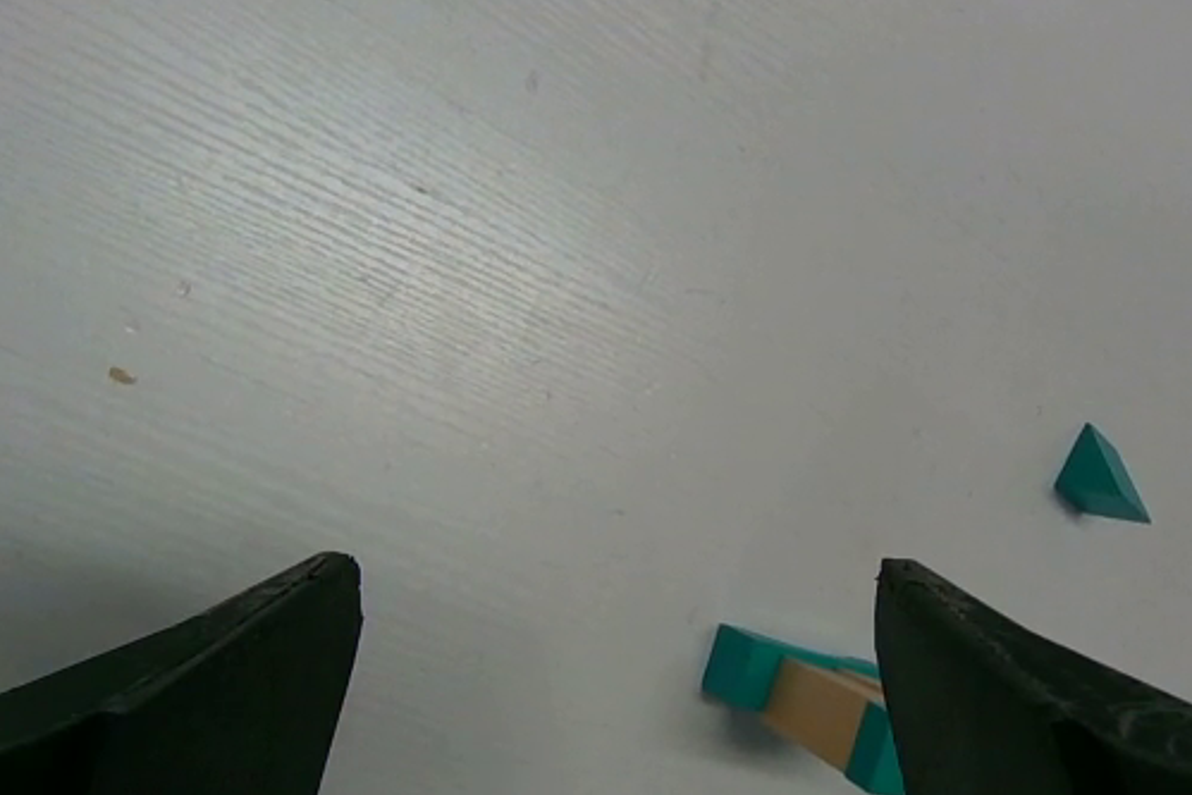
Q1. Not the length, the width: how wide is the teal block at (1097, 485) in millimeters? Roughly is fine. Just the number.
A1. 26

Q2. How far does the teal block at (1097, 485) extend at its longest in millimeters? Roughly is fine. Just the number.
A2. 40

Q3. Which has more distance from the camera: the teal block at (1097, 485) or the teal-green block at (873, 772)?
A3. teal block

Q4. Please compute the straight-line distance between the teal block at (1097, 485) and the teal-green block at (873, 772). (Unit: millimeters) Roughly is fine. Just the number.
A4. 196

